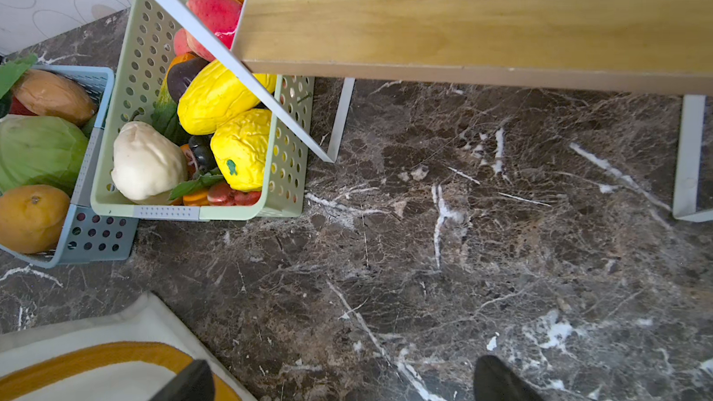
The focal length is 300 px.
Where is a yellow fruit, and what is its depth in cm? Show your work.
Location: (27, 214)
Edge pixels: (16, 252), (36, 185)
Size in pixels = sqrt((36 - 16)^2 + (252 - 185)^2) = 70 px
Real size ≈ 7.0 cm
Depth = focal length * real size / size in pixels = 300 * 7.0 / 70 = 30.0 cm
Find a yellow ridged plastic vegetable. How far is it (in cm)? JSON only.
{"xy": [216, 98], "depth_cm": 26.7}
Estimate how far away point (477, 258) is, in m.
0.255
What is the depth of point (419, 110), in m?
0.297
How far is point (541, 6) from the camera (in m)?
0.117
